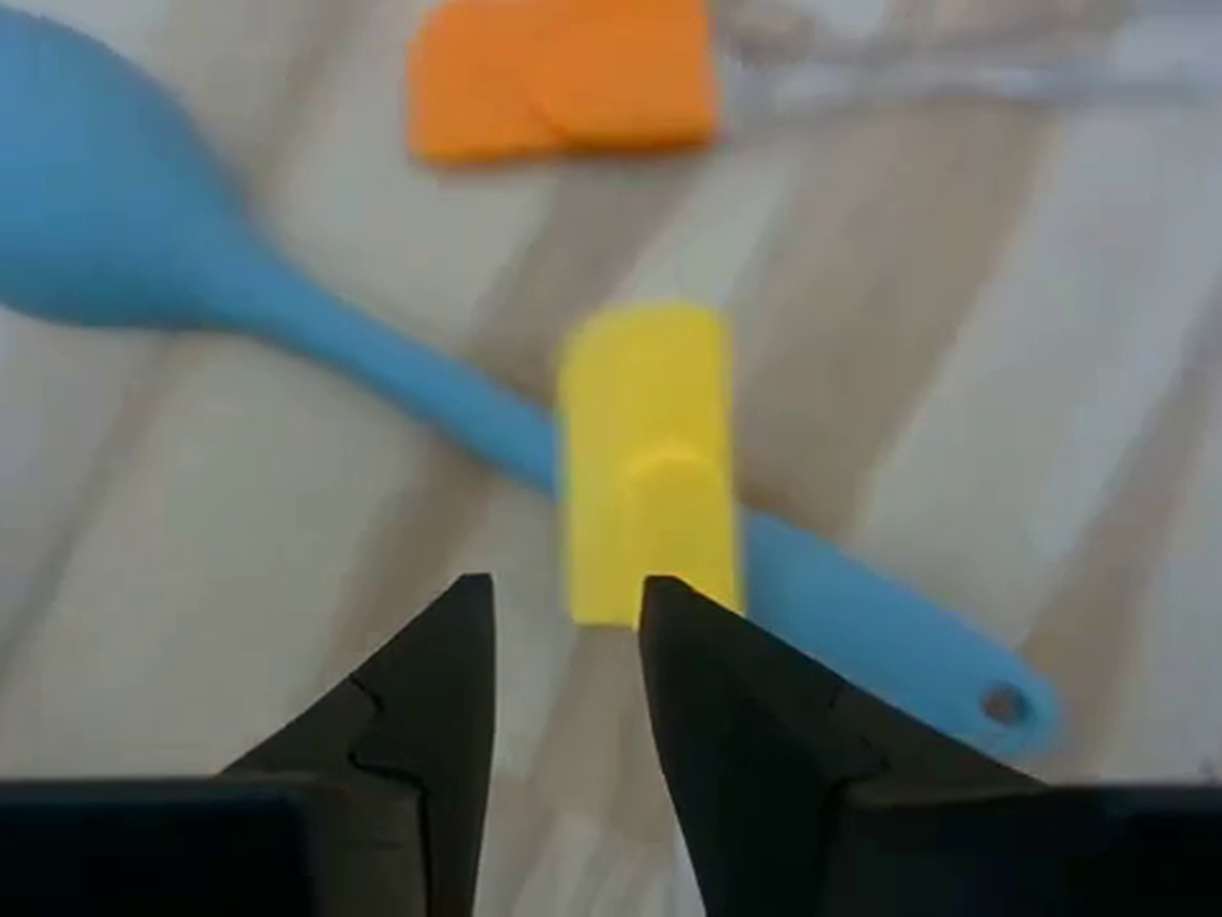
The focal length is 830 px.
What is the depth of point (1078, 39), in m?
0.167
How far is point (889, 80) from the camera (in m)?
0.167
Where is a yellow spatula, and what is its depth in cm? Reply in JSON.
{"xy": [650, 505], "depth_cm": 14.9}
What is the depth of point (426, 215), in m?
0.167
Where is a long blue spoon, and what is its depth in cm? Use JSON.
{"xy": [26, 156], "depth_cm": 16.0}
